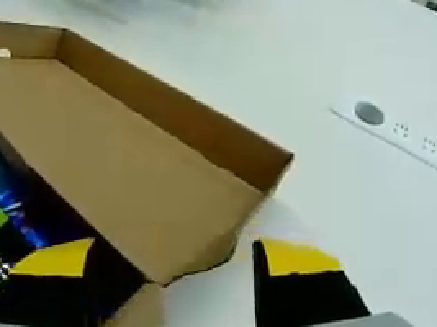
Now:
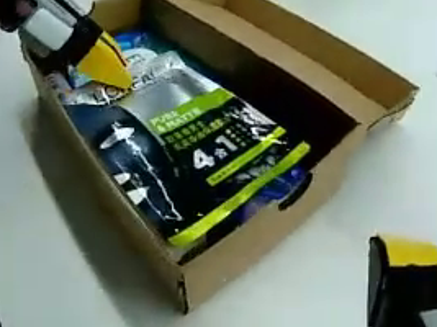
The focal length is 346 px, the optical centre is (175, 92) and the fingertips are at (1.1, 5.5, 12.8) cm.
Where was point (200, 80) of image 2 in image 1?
out of view
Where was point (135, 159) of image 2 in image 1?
out of view
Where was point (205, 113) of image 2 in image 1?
out of view
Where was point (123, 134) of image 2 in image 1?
out of view
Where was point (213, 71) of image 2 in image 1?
[8, 169]
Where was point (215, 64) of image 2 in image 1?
[10, 159]
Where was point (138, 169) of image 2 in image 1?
out of view
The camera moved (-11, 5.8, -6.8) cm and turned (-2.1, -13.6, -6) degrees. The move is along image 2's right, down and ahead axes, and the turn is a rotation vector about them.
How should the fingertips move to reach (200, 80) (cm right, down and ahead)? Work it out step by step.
In image 1: out of view, so can't triangulate
Depth by eye ≈ 29.4 cm
Right of the camera = (x − centre x) × depth / focal length = (200 − 175) × 29.4 / 346 = 2.1 cm
Down from the camera = (y − centre y) × depth / focal length = (80 − 92) × 29.4 / 346 = -1.0 cm
Offset = (right, down, depth) − fingertips = (2.1, -1.0, 29.4) − (1.1, 5.5, 12.8) = (1.0, -6.5, 16.6) cm
Between the fingers? no
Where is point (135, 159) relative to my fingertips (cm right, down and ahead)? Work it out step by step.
In image 1: out of view, so can't triangulate
Depth by eye ≈ 22.0 cm
Right of the camera ≈ -2.6 cm
Down from the camera ≈ 4.4 cm
Offset = (right, down, depth) − fingertips = (-2.6, 4.4, 22.0) − (1.1, 5.5, 12.8) = (-3.7, -1.1, 9.2) cm
Between the fingers? no
